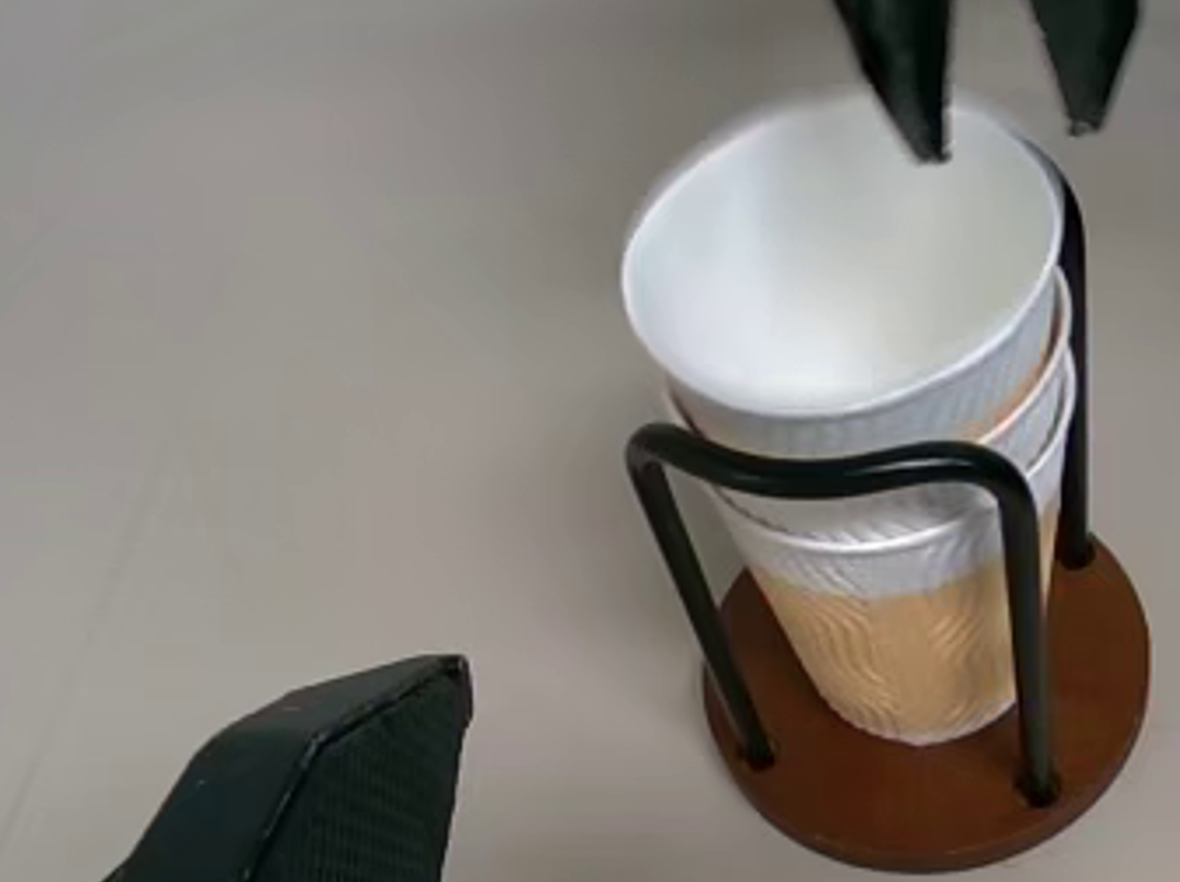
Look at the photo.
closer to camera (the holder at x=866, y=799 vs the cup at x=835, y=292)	The cup
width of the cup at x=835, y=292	7.1 cm
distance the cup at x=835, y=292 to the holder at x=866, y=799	10.9 cm
